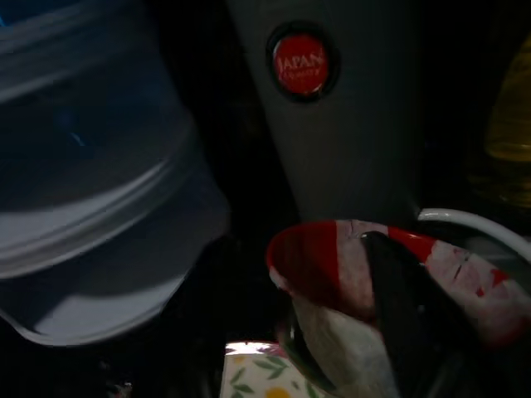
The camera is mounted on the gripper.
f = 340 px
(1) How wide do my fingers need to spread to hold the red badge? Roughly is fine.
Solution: 3 cm
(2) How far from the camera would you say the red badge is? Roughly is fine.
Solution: 19 cm
